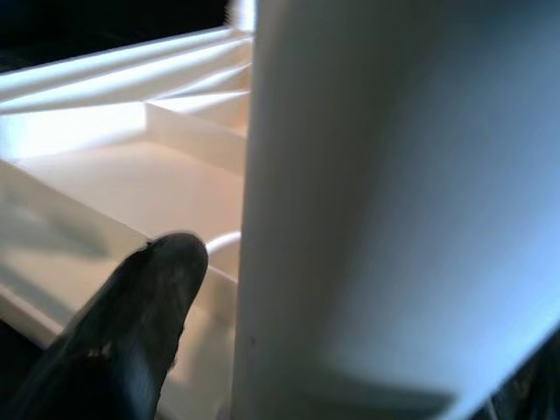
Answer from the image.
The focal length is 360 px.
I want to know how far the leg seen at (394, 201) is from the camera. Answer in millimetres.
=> roughly 50 millimetres
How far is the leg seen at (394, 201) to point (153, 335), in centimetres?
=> roughly 5.0 centimetres
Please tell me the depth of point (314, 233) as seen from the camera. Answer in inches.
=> roughly 2.2 inches
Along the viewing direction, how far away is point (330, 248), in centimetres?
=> roughly 5.5 centimetres
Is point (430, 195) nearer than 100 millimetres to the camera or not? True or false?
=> true
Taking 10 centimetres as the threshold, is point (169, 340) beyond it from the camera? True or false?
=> false
